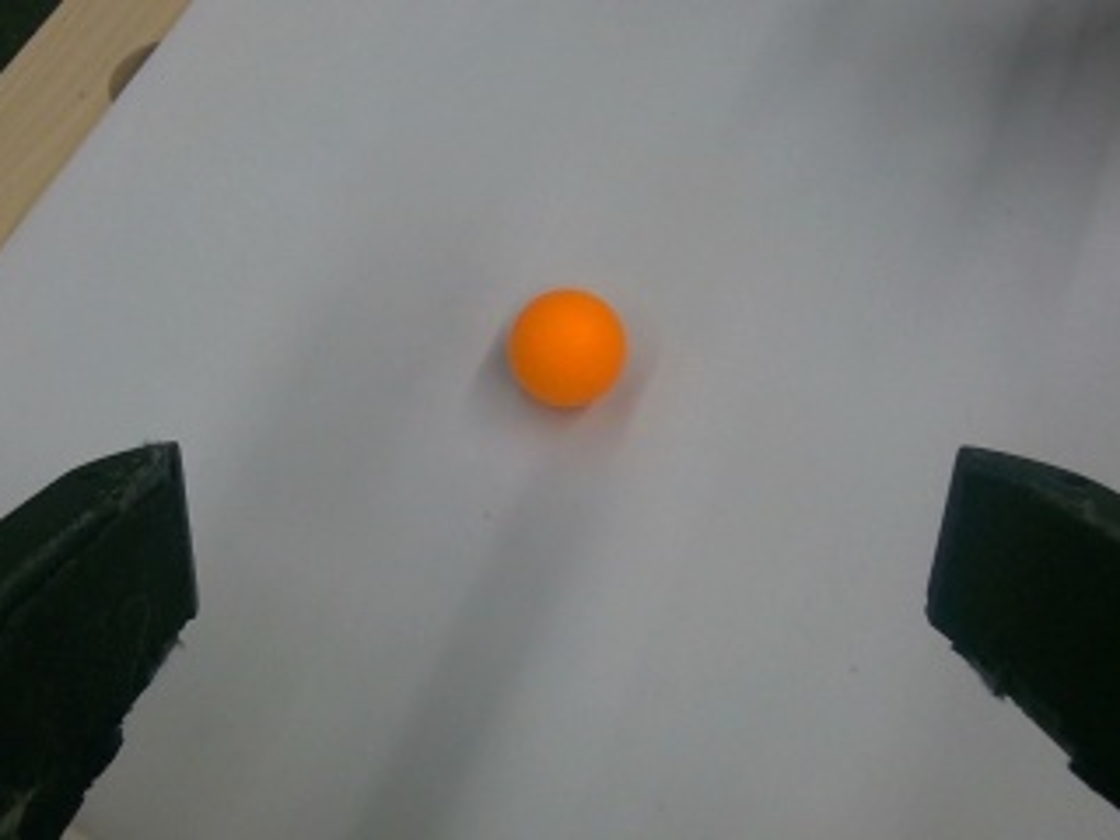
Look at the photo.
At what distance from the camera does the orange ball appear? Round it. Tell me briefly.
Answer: The orange ball sits 25 cm from the camera.
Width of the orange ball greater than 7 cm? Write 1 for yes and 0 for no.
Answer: 0
